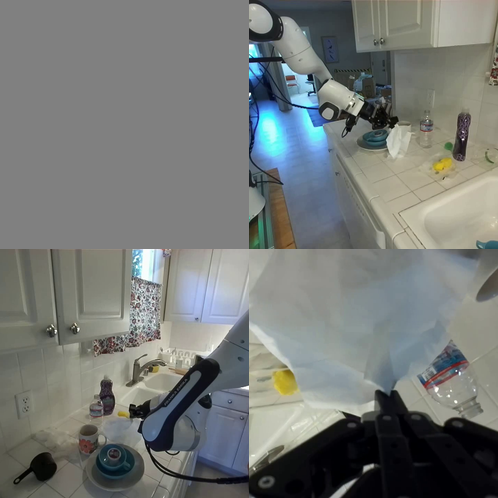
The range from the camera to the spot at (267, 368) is 36 centimetres.
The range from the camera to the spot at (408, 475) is 8 centimetres.
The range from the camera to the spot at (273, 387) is 43 centimetres.
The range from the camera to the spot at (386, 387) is 16 centimetres.
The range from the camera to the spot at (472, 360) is 54 centimetres.
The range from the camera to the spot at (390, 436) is 11 centimetres.
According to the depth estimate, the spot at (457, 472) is 9 centimetres from the camera.
